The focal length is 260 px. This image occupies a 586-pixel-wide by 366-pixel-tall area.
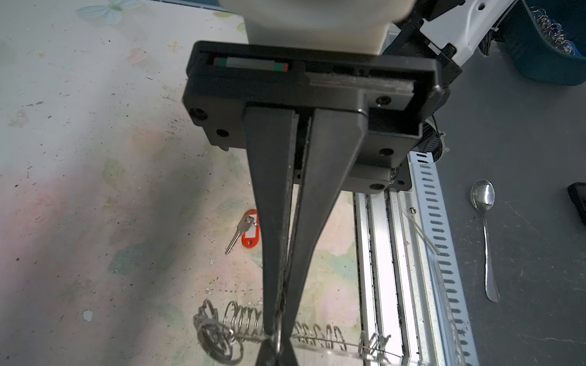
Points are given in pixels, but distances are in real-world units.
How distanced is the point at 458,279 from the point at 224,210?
316 mm

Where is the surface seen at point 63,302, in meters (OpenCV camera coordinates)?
(-0.245, 0.118, 0.254)

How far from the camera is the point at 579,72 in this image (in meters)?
0.541

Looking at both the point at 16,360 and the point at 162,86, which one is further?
the point at 162,86

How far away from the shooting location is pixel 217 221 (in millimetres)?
323

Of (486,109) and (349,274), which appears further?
(486,109)

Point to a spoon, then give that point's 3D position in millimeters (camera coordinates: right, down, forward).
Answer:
(484, 226), at (273, 60, 390)

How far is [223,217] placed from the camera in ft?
1.072

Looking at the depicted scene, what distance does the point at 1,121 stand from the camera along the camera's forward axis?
33.3 cm

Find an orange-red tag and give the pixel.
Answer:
[253, 232]

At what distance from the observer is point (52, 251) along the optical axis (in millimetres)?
273

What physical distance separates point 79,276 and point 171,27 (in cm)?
41.4

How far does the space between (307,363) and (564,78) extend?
0.691 m

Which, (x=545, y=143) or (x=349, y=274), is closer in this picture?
(x=349, y=274)

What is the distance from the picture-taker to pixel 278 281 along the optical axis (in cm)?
9.5

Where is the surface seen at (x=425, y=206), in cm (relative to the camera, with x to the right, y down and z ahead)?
(18.9, 3.4, 38.8)

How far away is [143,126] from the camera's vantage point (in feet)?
1.200

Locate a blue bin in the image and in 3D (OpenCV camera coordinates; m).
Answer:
(559, 31), at (0.580, -0.310, 0.628)

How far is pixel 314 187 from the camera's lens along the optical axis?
0.095 meters

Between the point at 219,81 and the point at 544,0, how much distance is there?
0.871m
